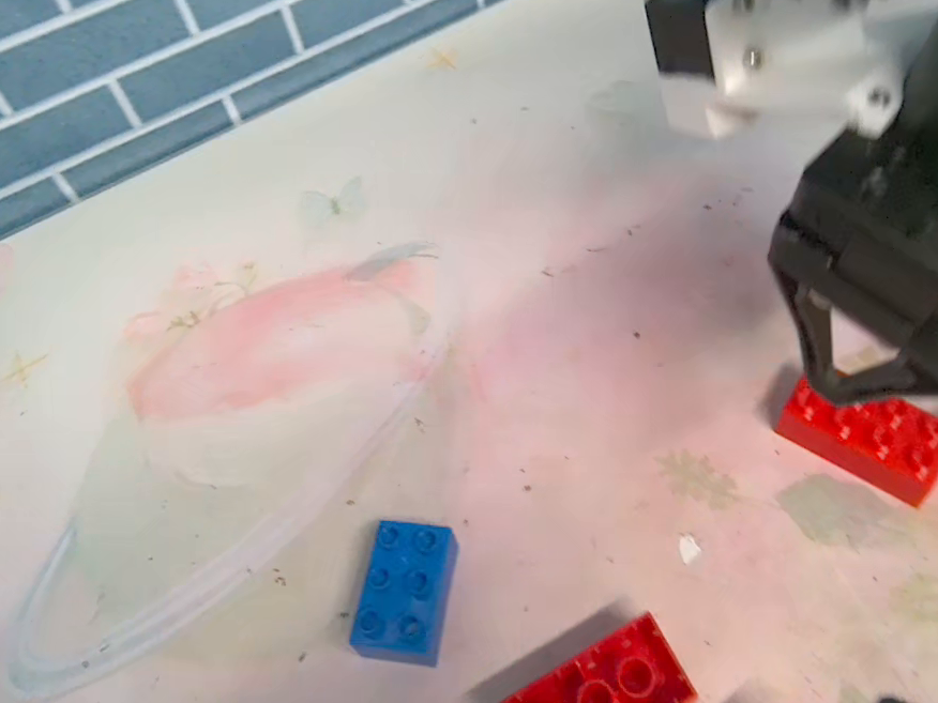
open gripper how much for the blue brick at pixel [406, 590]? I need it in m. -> ~0.035m
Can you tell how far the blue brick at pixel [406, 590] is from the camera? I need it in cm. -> ~28.3cm
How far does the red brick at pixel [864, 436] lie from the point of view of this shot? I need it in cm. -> ~30.0cm
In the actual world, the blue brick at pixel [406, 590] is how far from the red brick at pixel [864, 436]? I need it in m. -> ~0.196m
